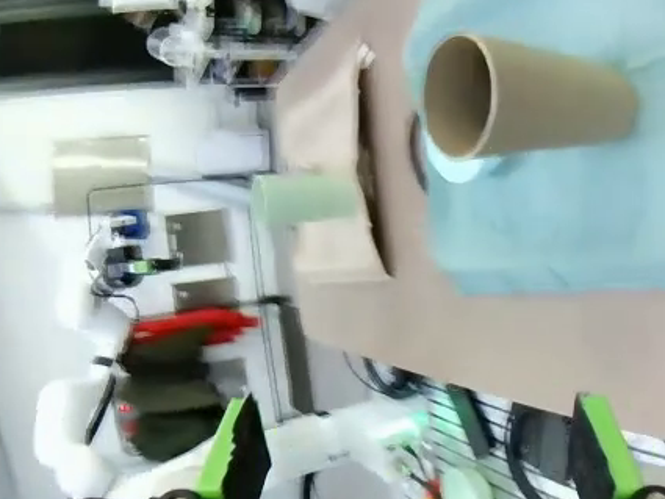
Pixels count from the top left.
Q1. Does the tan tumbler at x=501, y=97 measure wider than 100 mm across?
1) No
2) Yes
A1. 1

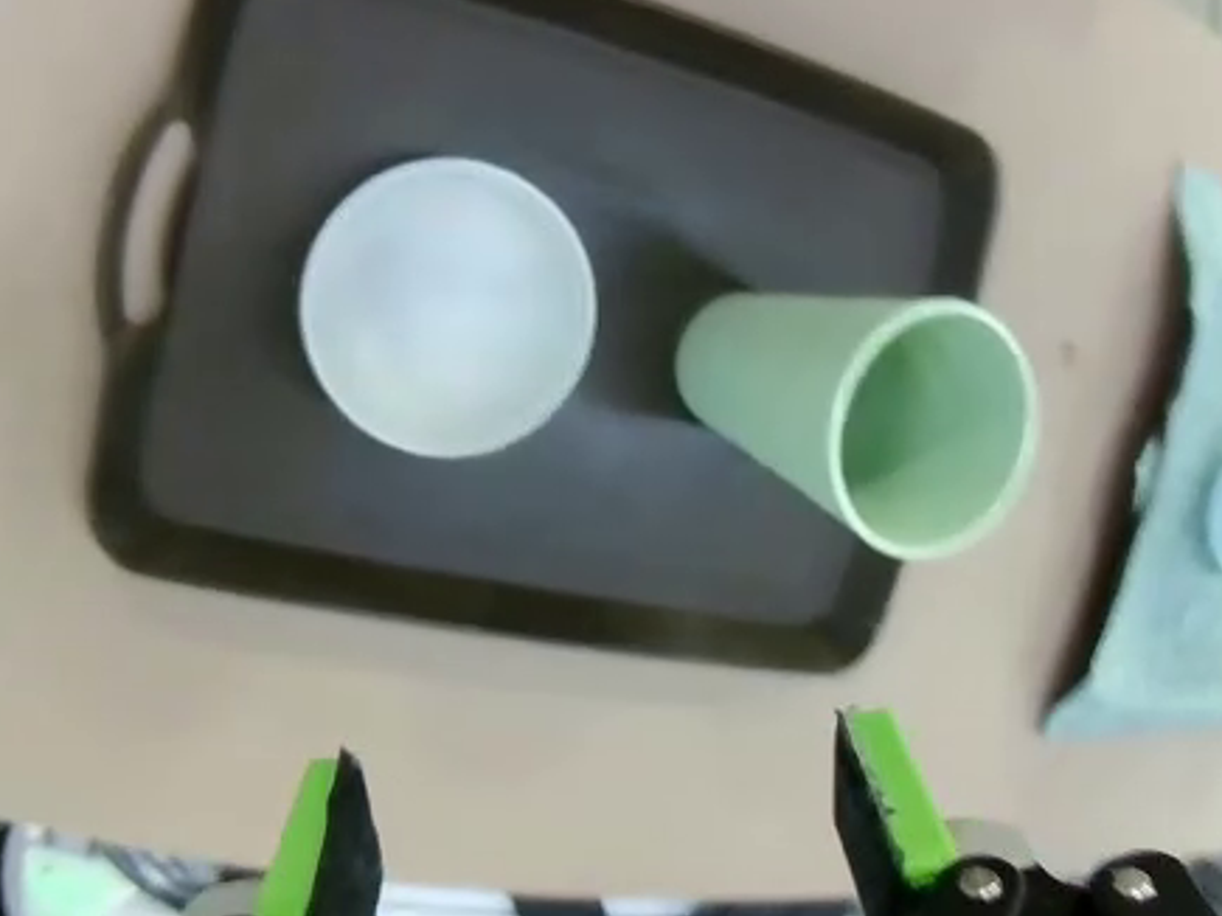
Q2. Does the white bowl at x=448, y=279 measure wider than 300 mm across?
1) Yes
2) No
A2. 2

